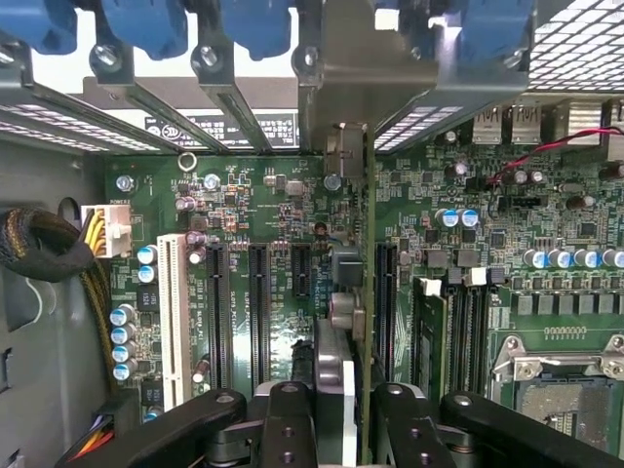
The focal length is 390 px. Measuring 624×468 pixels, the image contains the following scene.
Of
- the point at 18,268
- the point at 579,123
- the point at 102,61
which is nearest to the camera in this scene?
the point at 102,61

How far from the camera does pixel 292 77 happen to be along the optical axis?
0.079m

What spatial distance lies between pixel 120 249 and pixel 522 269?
0.196m

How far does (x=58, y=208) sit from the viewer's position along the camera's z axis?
6.44 inches

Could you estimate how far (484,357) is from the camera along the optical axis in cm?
19.4

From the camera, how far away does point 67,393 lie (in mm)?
165

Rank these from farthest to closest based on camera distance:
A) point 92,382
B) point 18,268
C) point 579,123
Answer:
1. point 92,382
2. point 579,123
3. point 18,268

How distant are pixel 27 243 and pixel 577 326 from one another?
9.68 inches

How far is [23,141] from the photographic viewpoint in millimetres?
135

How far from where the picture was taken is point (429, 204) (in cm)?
18.9

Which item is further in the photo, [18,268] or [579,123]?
[579,123]

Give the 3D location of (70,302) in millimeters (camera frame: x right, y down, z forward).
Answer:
(-108, 29, 170)

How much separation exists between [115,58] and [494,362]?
20.6 cm

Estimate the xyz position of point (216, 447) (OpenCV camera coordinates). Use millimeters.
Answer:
(-22, 49, 90)

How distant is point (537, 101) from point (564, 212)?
0.206ft

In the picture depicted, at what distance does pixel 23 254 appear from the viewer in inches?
4.90

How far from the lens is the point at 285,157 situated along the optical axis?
0.185 m

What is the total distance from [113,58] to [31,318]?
0.380 feet

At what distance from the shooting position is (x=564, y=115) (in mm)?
162

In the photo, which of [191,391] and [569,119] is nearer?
[569,119]

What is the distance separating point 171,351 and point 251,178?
0.090 m

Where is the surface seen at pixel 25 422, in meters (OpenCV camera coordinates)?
(-0.107, 0.069, 0.143)

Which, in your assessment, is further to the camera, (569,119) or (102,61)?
(569,119)
